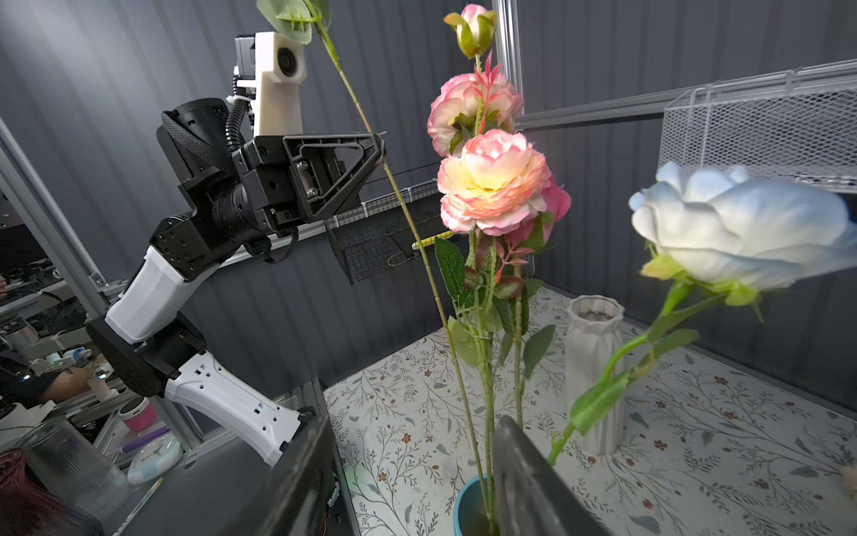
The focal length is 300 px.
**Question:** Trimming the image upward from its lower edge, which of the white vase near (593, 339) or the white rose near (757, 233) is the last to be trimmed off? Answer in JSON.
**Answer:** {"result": "the white rose"}

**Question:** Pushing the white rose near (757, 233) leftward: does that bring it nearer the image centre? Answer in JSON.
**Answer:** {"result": "yes"}

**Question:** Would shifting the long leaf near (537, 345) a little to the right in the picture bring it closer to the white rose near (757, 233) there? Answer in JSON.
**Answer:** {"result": "yes"}

